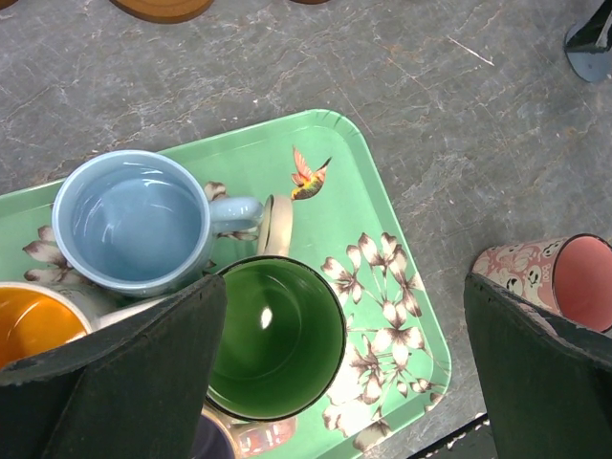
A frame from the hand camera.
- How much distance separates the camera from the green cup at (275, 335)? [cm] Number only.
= 33.4
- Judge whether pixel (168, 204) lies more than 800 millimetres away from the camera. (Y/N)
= N
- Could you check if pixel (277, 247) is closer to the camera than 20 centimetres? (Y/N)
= N
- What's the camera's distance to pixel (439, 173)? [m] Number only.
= 0.439
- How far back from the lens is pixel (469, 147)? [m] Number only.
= 0.454
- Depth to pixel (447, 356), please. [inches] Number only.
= 15.5
